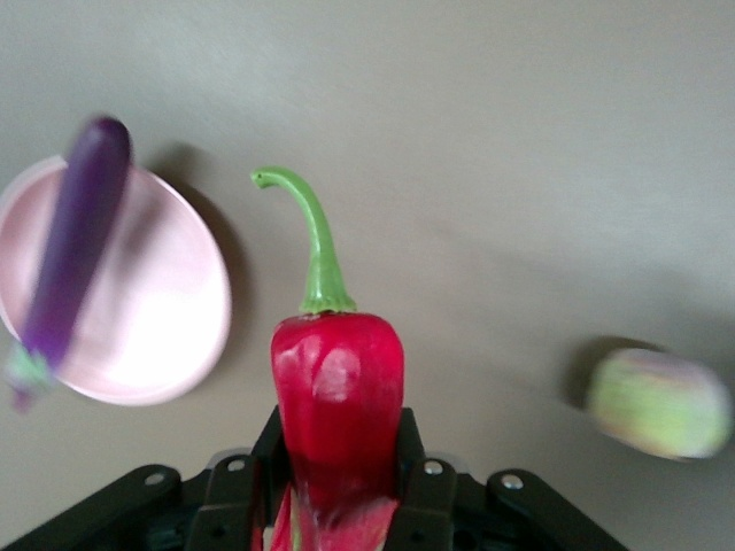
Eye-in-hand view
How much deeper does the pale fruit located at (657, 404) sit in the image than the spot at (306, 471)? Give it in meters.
0.151 m.
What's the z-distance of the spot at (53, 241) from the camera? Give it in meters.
0.298 m or so.
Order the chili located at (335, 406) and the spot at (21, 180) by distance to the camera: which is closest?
Pretty sure it's the chili located at (335, 406).
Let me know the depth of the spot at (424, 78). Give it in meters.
About 0.305 m.
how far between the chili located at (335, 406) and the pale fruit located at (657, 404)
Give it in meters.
~0.251 m
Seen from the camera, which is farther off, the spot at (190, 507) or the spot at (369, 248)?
That would be the spot at (369, 248).
